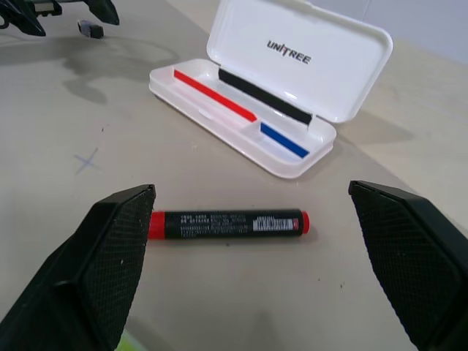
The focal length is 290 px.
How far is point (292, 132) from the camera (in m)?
0.291
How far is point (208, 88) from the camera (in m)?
0.318
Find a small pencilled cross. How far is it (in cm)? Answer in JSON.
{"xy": [86, 162], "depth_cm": 23.7}
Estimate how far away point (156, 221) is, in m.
0.181
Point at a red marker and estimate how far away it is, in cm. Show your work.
Location: (268, 223)
Endpoints: (228, 212), (229, 238)
Apparent size = √((229 − 228)² + (238 − 212)²) = 26 px
Real size ≈ 1.7 cm
Distance from the camera = focal length × real size / apparent size = 290 × 1.7 / 26 = 19.0 cm
